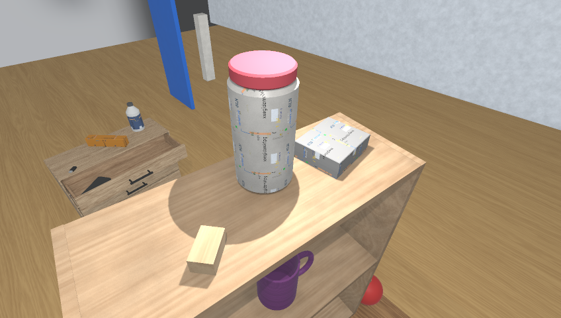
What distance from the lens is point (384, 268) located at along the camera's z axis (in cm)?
150.1

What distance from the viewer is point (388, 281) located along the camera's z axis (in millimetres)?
1445

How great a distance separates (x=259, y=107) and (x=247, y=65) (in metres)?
0.04

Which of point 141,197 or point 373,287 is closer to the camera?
point 141,197

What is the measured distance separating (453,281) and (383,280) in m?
0.37

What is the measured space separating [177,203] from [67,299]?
12.8cm

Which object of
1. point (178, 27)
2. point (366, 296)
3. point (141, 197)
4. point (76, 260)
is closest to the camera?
point (76, 260)

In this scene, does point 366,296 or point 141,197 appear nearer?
point 141,197

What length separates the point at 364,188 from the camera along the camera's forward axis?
1.172ft

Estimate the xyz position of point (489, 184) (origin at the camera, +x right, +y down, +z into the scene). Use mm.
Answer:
(1525, 186, 2032)

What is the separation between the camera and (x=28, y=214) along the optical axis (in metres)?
1.71

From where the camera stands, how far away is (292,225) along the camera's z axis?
1.015 feet

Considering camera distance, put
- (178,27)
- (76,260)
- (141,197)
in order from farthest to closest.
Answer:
(178,27), (141,197), (76,260)

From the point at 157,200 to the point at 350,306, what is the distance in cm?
59.6

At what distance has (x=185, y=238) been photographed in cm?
29.3

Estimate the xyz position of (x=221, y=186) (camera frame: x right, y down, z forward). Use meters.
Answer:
(-0.075, 0.035, 0.353)

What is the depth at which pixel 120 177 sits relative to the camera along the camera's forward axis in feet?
4.34

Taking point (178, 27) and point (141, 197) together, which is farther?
point (178, 27)

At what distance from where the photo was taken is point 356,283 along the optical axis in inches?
25.57

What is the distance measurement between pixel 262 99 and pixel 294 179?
140 mm

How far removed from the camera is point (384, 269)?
1.50m

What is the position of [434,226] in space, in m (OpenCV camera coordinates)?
(0.953, 0.416, 1.728)

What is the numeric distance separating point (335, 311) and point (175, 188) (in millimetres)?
579
